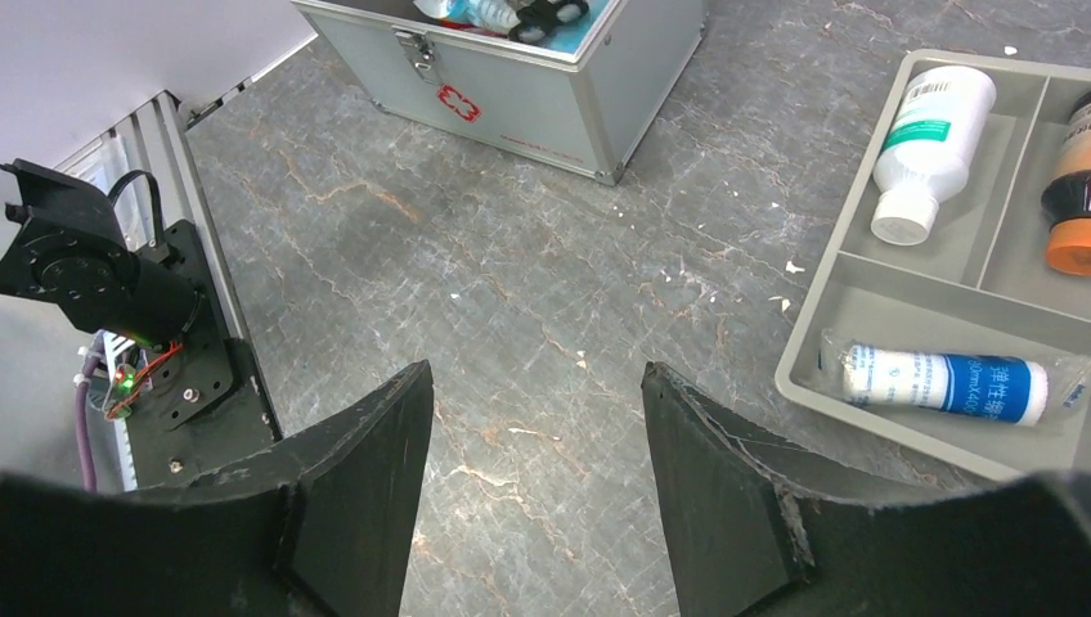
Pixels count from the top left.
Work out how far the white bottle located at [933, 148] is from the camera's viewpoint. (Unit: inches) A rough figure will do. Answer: ~12 inches
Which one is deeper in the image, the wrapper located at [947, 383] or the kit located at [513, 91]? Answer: the kit
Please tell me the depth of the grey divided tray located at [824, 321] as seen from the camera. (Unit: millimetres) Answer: ~323 millimetres
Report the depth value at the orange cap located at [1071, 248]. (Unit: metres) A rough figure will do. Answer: ~0.27 metres
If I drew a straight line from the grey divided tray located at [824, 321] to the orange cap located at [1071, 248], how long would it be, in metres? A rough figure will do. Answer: ~0.12 metres
